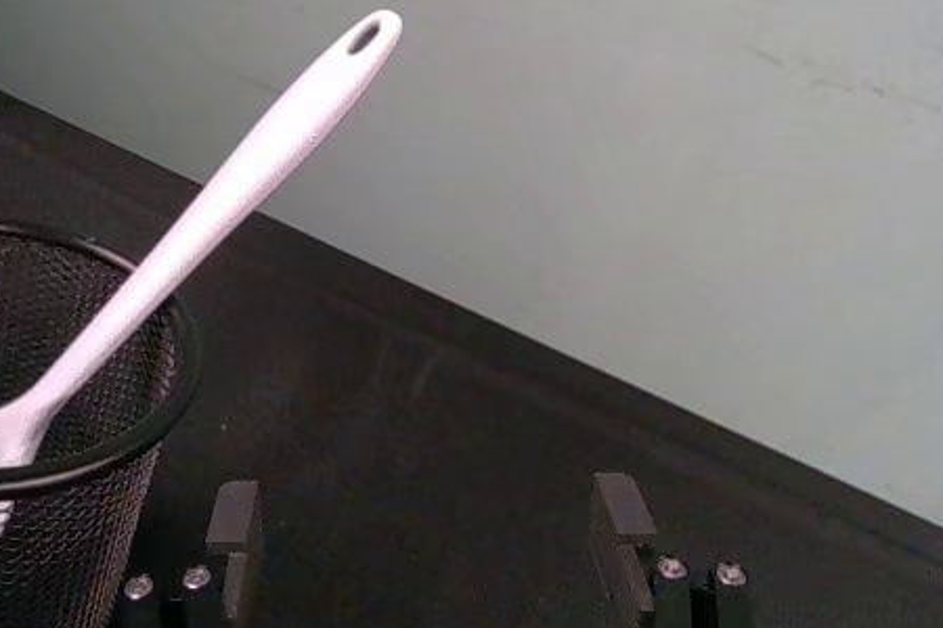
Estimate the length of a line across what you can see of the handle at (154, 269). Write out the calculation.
Real size: about 14.0 cm
Edges: (18, 411), (399, 16)
Size in the image = sqrt((399 - 18)^2 + (411 - 16)^2) = 549 px
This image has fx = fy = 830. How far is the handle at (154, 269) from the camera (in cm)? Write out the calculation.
Depth = focal length * real size / size in the image = 830 * 14.0 / 549 = 21.2 cm
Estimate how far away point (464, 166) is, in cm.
74.3
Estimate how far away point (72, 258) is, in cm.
21.4
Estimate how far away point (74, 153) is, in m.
0.44
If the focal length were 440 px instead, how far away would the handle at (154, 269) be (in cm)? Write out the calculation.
Depth = focal length * real size / size in the image = 440 * 14.0 / 549 = 11.2 cm
